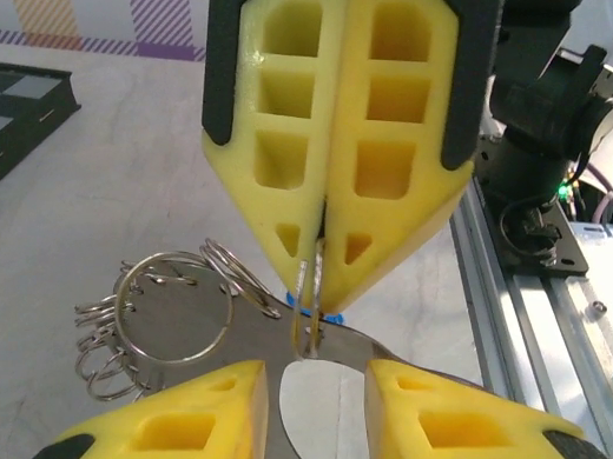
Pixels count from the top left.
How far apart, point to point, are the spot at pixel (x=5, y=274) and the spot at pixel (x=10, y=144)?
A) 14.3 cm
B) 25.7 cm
A
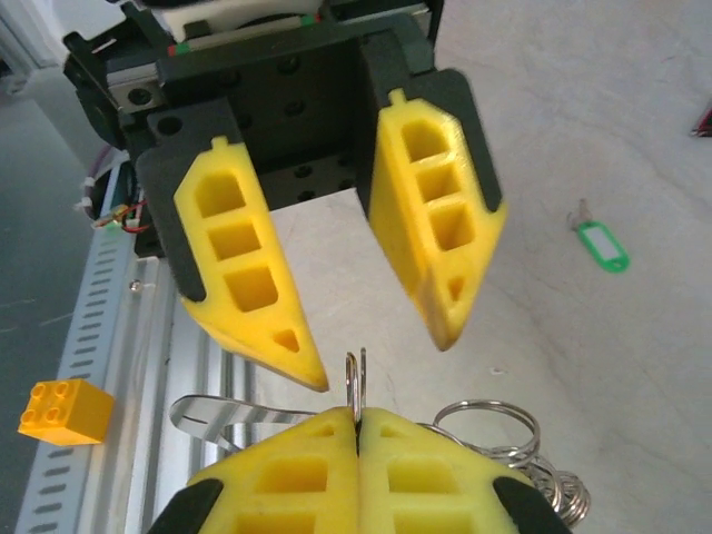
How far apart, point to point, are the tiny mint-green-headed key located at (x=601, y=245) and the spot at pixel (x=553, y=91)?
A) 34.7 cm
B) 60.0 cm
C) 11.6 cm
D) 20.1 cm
D
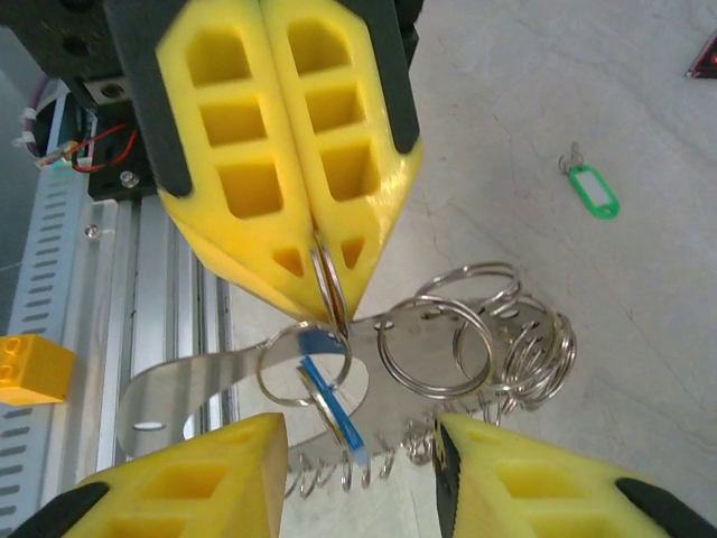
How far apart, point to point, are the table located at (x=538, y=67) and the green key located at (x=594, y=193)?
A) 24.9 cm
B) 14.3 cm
B
